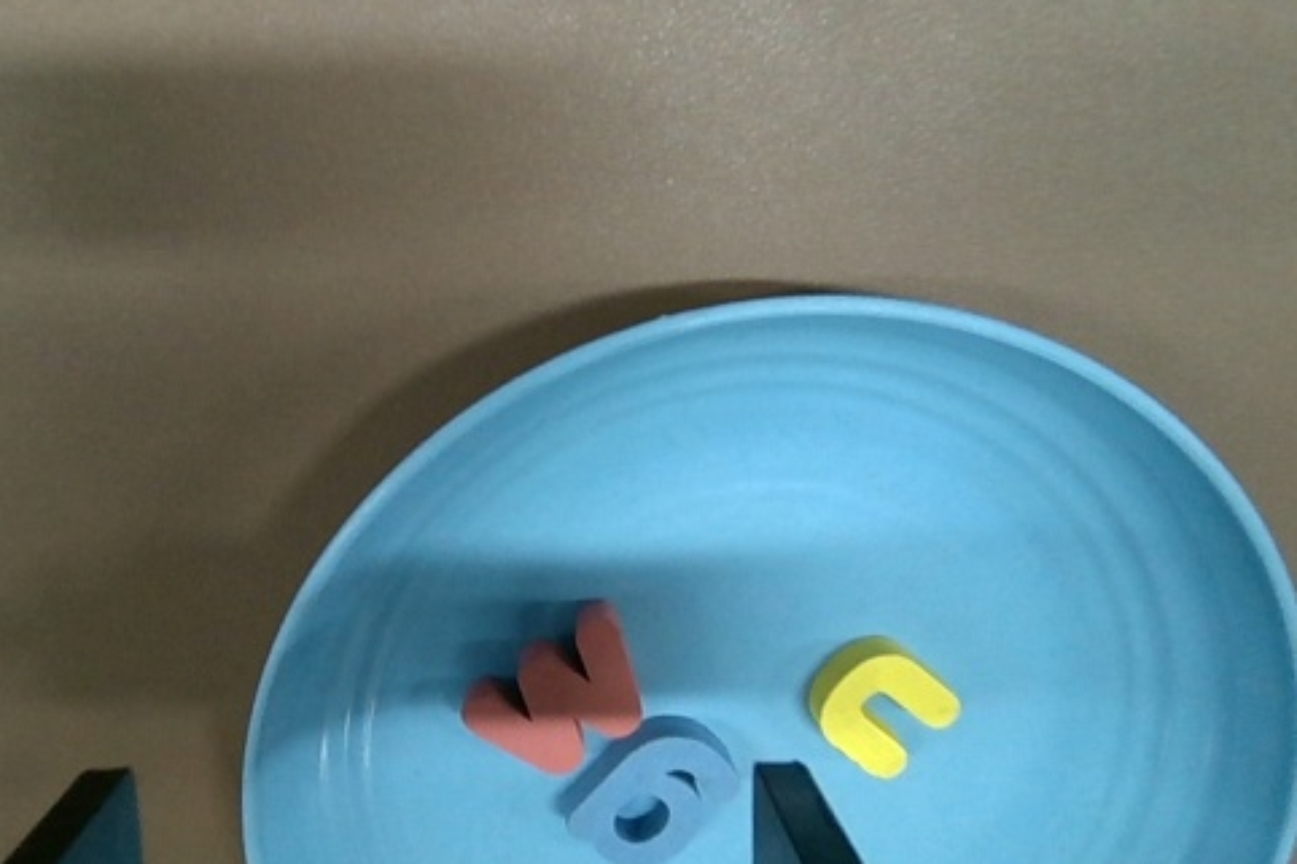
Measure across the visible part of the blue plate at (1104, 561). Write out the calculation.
Real span ≈ 18.2 cm
Opposite edges: (248, 743), (1291, 588)
Span in the image = √((1291 − 248)² + (743 − 588)²) = 1054 px
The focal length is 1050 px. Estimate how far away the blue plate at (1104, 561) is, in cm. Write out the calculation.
Distance from the camera = focal length × real span ÷ span in the image = 1050 × 18.2 ÷ 1054 = 18.1 cm
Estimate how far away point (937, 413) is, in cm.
18.6
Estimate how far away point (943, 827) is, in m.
0.21
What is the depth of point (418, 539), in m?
0.19
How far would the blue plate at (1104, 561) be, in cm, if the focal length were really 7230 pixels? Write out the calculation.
Distance from the camera = focal length × real span ÷ span in the image = 7230 × 18.2 ÷ 1054 = 124.8 cm
